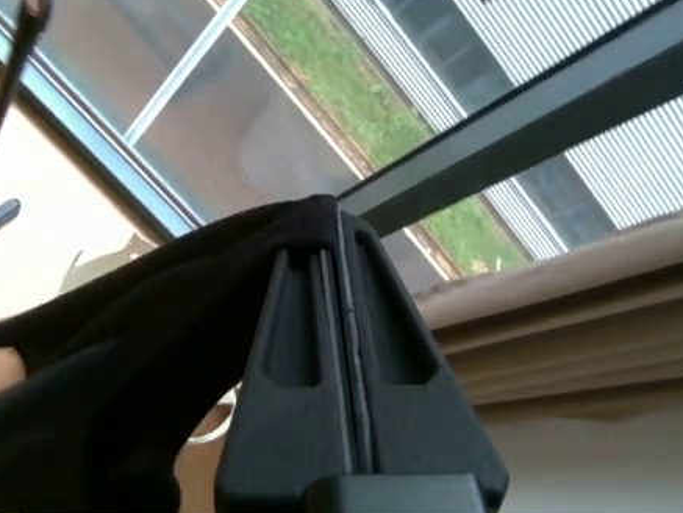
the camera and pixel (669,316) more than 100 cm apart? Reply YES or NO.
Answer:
NO
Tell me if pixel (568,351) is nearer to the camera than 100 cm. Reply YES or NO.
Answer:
YES
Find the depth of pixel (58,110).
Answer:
Approx. 131 cm
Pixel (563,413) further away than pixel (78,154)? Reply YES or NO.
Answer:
NO
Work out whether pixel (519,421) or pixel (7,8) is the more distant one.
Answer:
Pixel (7,8)
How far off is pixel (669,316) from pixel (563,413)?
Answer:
Approx. 31 cm
